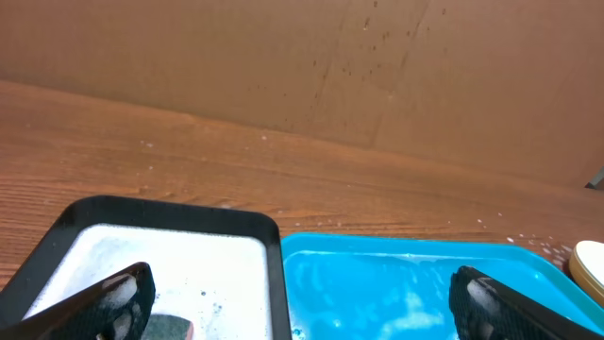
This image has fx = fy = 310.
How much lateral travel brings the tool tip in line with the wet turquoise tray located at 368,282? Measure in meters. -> right 0.070 m
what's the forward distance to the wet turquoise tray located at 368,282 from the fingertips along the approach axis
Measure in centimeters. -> roughly 17.2 cm
